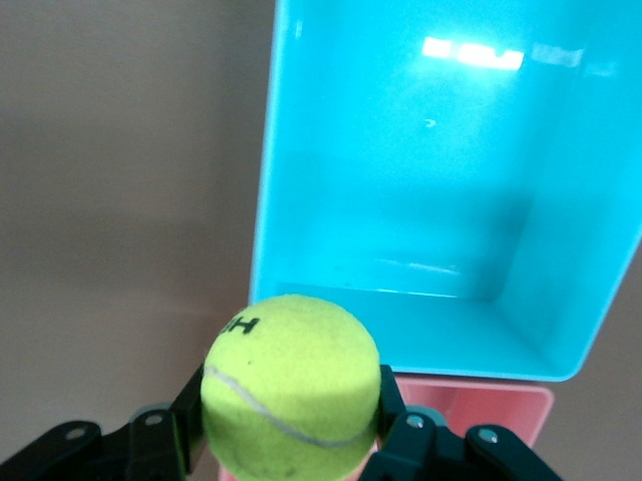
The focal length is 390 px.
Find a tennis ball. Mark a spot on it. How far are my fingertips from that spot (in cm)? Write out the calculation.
Where the fingertips would meet: at (298, 383), depth ≈ 16.4 cm
Tennis ball: at (291, 386), depth ≈ 11.5 cm
Ahead = object depth − fingertip depth = 11.5 − 16.4 = -4.9 cm
Right of the fingertips ≈ 0.1 cm
Down from the fingertips ≈ -1.7 cm
Total distance = √(ahead² + right² + down²) = √((-4.9)² + 0.1² + (-1.7)²) = 5.2 cm
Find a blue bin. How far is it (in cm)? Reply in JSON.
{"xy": [451, 192], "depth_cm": 33.4}
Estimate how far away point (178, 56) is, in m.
0.273
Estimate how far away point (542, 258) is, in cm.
33.0
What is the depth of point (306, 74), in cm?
28.8
